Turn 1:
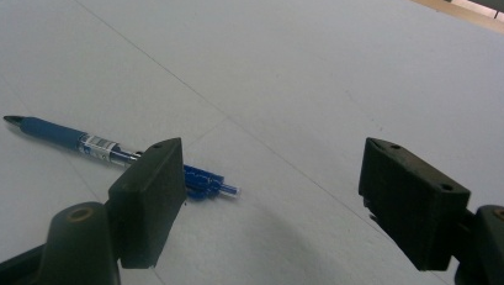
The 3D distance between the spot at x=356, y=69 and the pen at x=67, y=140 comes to 0.223 m.
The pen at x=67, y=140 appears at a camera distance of 0.151 m.
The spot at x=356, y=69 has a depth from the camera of 0.234 m.
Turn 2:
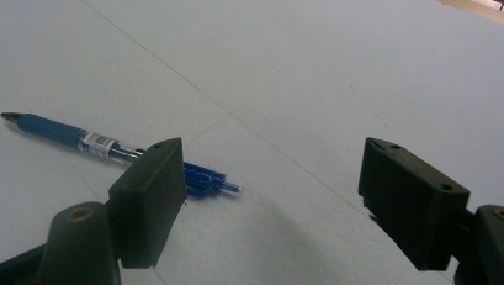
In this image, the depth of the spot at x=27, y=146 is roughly 0.154 m.
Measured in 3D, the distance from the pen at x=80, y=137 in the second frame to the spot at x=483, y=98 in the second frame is 0.290 m.
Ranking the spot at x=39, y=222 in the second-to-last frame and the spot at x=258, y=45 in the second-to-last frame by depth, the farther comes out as the spot at x=258, y=45 in the second-to-last frame.
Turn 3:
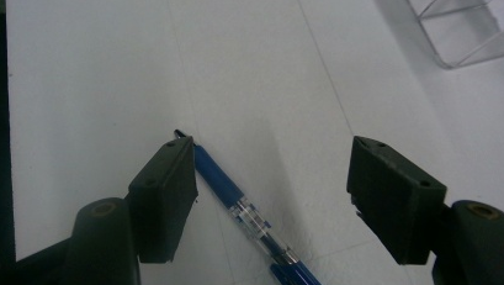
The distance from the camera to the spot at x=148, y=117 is 0.165 m.
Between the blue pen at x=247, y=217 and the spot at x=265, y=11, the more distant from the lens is the spot at x=265, y=11.
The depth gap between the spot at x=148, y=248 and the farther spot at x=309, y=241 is 0.081 m.
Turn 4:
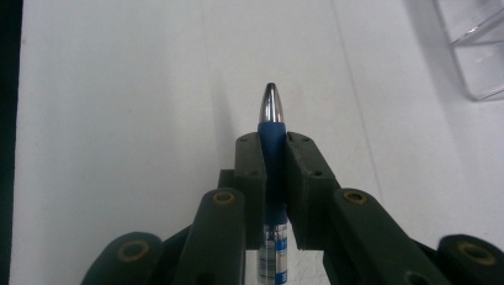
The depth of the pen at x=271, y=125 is 0.096 m.
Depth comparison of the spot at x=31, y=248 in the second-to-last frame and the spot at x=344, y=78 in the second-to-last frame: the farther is the spot at x=344, y=78 in the second-to-last frame.
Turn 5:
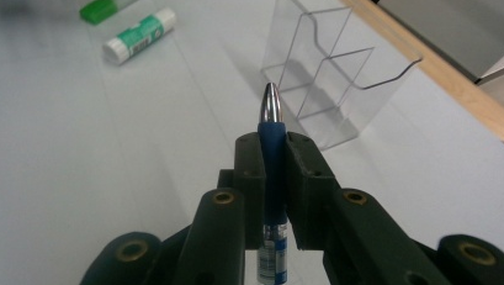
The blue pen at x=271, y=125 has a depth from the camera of 0.097 m.
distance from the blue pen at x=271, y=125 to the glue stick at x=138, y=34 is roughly 0.261 m
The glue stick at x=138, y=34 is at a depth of 0.292 m.
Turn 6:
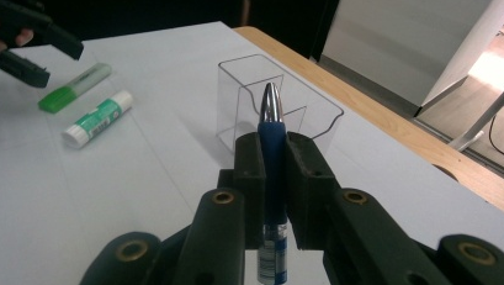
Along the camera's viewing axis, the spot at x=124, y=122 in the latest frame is 0.345 m out.
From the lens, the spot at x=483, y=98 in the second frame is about 0.215 m away.
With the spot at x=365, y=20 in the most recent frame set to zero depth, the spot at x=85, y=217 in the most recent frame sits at -1.379 m.
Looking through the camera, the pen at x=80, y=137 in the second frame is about 0.147 m away.
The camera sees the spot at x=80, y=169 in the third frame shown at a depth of 0.154 m.
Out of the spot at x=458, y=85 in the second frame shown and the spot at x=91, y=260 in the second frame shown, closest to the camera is the spot at x=91, y=260 in the second frame shown.
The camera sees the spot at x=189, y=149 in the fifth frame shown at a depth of 0.244 m.
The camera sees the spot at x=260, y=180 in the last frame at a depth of 0.076 m.
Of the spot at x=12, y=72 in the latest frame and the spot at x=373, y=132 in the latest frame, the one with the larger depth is the spot at x=373, y=132 in the latest frame.
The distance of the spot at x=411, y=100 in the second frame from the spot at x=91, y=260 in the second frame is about 0.226 m.
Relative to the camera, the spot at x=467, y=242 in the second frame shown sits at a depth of 0.066 m.
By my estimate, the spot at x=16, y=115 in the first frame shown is 0.171 m from the camera.
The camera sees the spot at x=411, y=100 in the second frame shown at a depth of 0.207 m.
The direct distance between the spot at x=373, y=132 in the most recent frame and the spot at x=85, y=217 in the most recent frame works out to 0.376 m.
